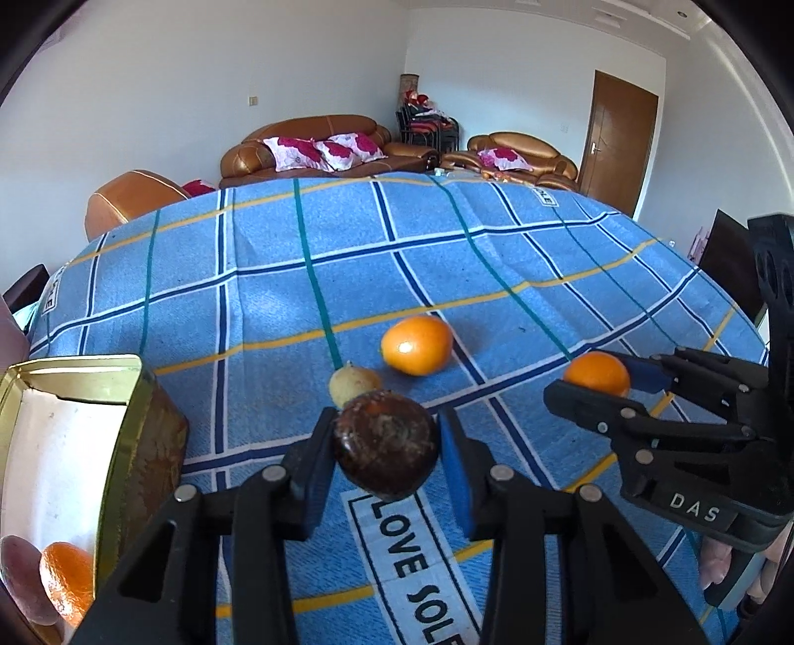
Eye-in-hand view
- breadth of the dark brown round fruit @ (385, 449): 3.9 cm
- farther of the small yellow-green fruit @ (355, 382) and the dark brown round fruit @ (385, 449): The small yellow-green fruit
